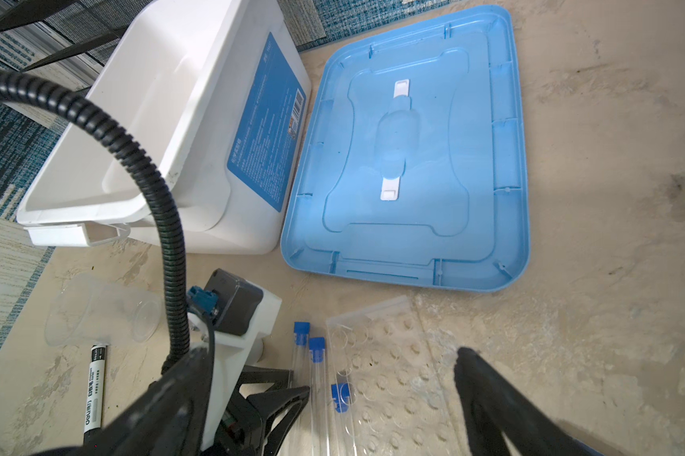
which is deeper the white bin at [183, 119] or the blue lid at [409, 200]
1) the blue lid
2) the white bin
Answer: 1
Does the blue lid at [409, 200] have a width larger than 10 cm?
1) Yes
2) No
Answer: 1
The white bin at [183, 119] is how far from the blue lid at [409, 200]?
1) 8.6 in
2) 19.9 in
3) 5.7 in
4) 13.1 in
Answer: 1
